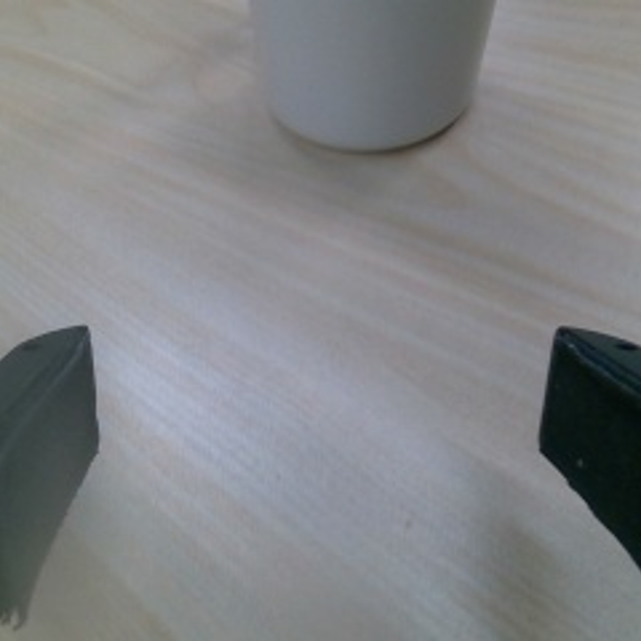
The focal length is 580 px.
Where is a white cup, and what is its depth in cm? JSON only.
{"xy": [367, 60], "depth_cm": 15.3}
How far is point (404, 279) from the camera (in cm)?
15.6
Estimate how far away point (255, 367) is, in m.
0.147
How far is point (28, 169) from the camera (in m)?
0.203
